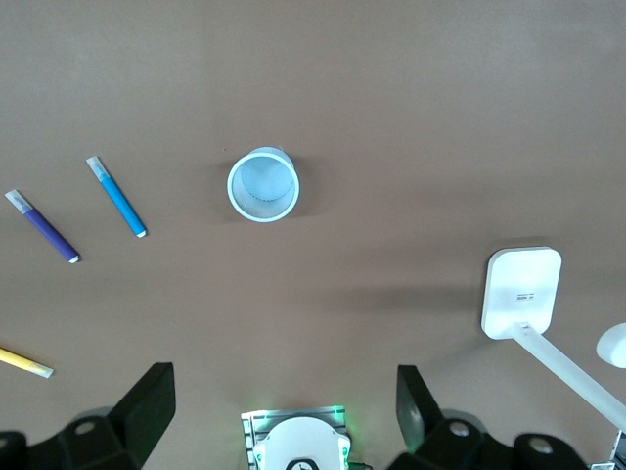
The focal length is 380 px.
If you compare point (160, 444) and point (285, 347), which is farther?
point (160, 444)

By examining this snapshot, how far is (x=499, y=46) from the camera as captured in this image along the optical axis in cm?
53.0

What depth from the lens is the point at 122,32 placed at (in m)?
0.50

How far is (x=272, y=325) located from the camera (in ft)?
2.15

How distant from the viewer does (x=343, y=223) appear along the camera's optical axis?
1.975ft

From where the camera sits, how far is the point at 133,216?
1.885 ft

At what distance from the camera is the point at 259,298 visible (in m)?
0.64

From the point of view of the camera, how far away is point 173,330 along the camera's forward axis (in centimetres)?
64.7

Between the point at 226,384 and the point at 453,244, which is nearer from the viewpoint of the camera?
the point at 453,244

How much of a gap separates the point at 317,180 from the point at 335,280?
0.561 feet

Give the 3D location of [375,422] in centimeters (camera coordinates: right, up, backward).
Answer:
(11.7, -36.5, -73.9)

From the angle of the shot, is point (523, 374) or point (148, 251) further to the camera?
point (523, 374)

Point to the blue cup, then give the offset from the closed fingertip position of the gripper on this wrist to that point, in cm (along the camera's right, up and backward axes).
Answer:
(263, 185), offset (-6.7, 13.7, -40.8)

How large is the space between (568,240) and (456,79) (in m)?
0.34

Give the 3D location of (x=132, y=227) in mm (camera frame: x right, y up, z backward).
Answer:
(-280, 14, -577)

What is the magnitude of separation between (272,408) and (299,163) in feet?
1.52

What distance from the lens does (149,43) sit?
50.4 cm

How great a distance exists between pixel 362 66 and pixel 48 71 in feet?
1.41
